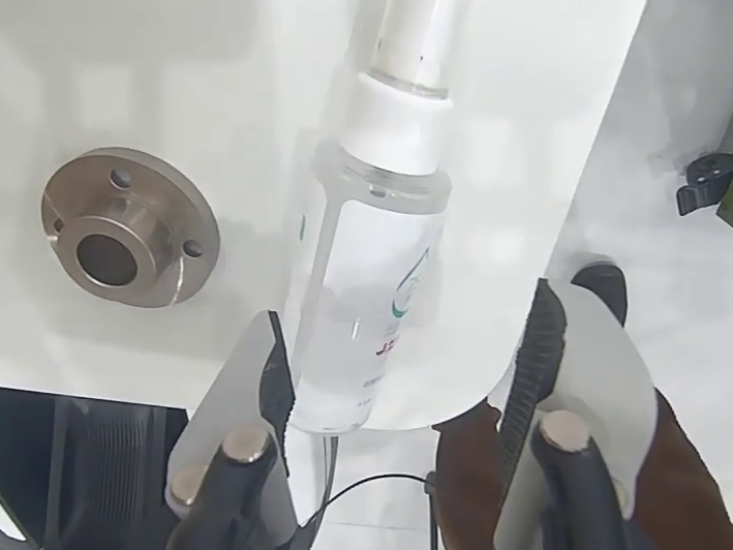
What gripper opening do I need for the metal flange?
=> 48 millimeters
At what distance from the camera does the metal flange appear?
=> 147 millimeters
